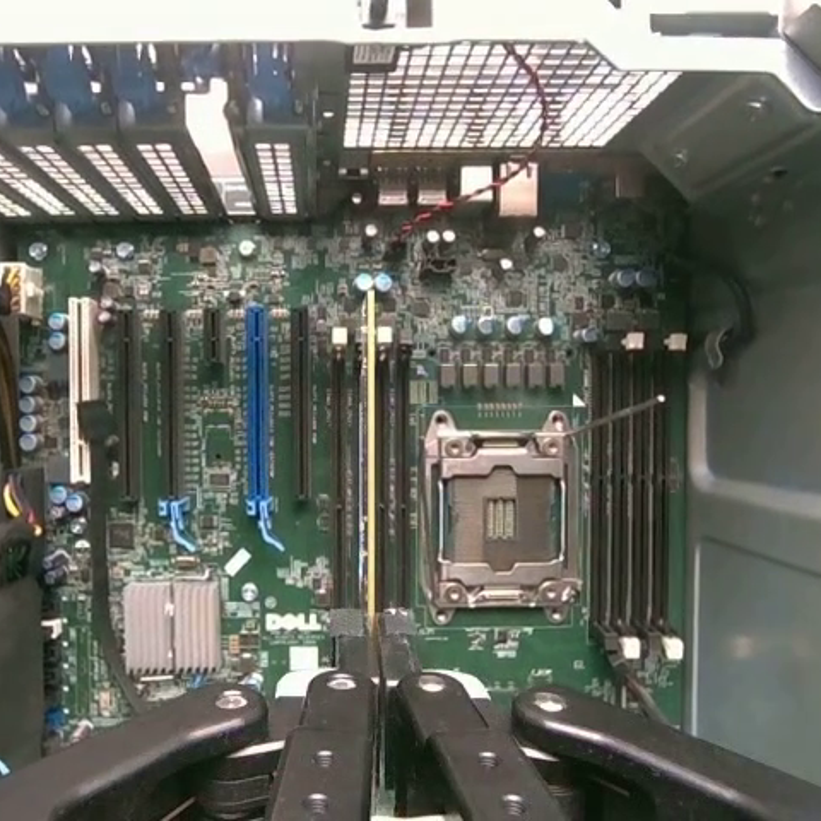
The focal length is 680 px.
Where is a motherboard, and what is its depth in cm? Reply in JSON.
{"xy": [507, 351], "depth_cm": 32.3}
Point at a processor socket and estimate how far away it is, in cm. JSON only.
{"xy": [500, 488], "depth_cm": 32.2}
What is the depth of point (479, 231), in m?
0.32
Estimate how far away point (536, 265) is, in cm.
32.4
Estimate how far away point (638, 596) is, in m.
0.32
